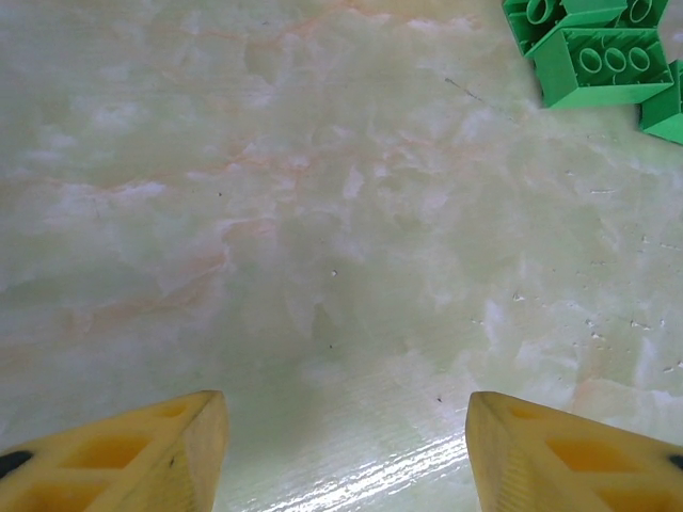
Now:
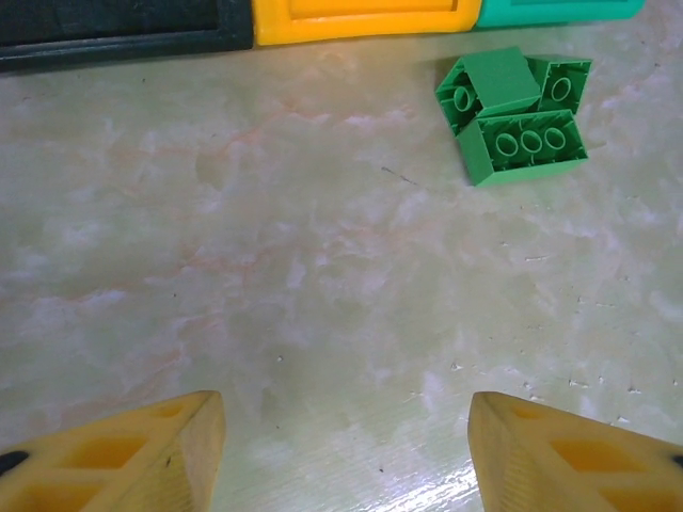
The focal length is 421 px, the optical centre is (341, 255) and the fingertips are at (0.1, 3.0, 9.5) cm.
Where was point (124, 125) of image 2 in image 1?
[164, 1]
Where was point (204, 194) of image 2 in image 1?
[254, 87]
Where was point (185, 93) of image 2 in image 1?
out of view
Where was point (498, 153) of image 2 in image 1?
[581, 69]
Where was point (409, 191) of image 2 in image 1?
[473, 107]
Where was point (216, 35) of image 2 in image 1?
out of view
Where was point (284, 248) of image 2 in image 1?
[340, 153]
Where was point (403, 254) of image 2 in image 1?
[466, 173]
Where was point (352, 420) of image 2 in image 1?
[410, 345]
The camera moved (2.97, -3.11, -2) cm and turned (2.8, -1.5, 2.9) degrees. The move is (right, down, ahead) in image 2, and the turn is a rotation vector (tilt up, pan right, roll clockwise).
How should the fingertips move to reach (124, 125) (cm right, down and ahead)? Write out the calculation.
Same point in image 1: (164, 1)
Lens distortion: small
With the camera's turn undone = (164, 1) rotated by (-2.8, 1.5, -2.9) degrees = (170, 39)
Shift in y = 39 - 125 = -86 px
Pixels from centre = 39 - 255 = -216 px
Depth = (focal length · move down - pixels from centre · move ahead) / shift = (421 · (-3.11) - (-216) · (-2)) / (-86) = (-1309.31 - 432) / (-86) = -1741.31 / (-86) = 20.2 cm
Right of the camera = (x - centre x) · depth / focal length = (124 - 341) · 20.2 / 421 = -10.4 cm
Down from the camera = (y - centre y) · depth / focal length = (125 - 255) · 20.2 / 421 = -6.2 cm
Offset = (right, down, depth) - fingertips = (-10.4, -6.2, 20.2) - (0.1, 3.0, 9.5) = (-10.5, -9.2, 10.7) cm
Between the fingers? no
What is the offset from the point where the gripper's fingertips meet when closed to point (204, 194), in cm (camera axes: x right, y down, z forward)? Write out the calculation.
Same point in image 1: (254, 87)
Lens distortion: small
With the camera's turn undone = (254, 87) rotated by (-2.8, 1.5, -2.9) degrees = (259, 115)
Shift in y = 115 - 194 = -79 px
Pixels from centre = 115 - 255 = -140 px
Depth = (focal length · move down - pixels from centre · move ahead) / shift = (421 · (-3.11) - (-140) · (-2)) / (-79) = (-1309.31 - 280) / (-79) = -1589.31 / (-79) = 20.1 cm
Right of the camera = (x - centre x) · depth / focal length = (204 - 341) · 20.1 / 421 = -6.5 cm
Down from the camera = (y - centre y) · depth / focal length = (194 - 255) · 20.1 / 421 = -2.9 cm
Offset = (right, down, depth) - fingertips = (-6.5, -2.9, 20.1) - (0.1, 3.0, 9.5) = (-6.6, -5.9, 10.6) cm
Between the fingers? no
